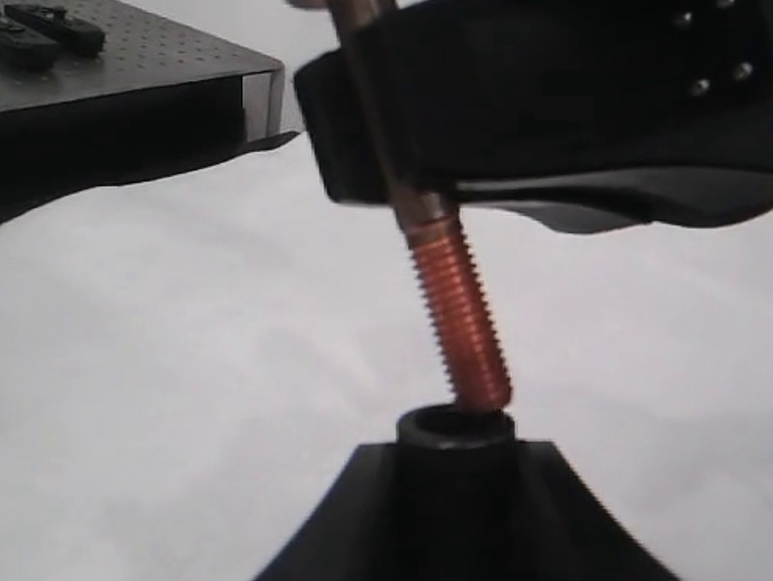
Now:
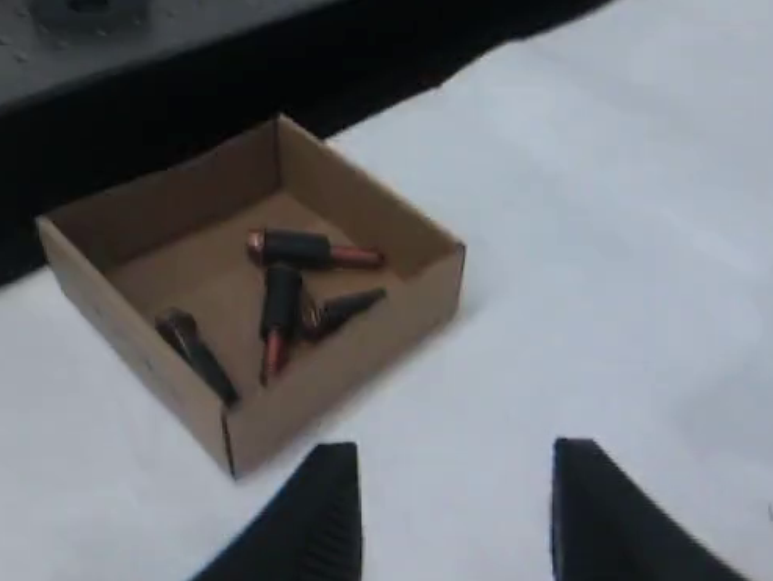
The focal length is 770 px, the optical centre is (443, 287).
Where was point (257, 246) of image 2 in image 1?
out of view
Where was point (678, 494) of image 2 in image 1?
out of view
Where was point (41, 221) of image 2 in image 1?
out of view
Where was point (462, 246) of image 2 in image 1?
out of view
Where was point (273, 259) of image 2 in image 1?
out of view
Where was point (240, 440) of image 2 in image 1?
out of view
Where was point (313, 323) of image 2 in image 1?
out of view
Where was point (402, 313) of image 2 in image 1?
out of view
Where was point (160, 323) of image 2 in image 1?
out of view
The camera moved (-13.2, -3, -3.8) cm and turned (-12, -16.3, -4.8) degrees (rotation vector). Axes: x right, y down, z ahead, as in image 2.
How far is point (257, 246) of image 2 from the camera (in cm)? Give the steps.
In image 1: out of view, so can't triangulate
Estimated depth ≈ 42.9 cm
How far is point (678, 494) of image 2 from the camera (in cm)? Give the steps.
In image 1: out of view, so can't triangulate
Estimated depth ≈ 36.8 cm
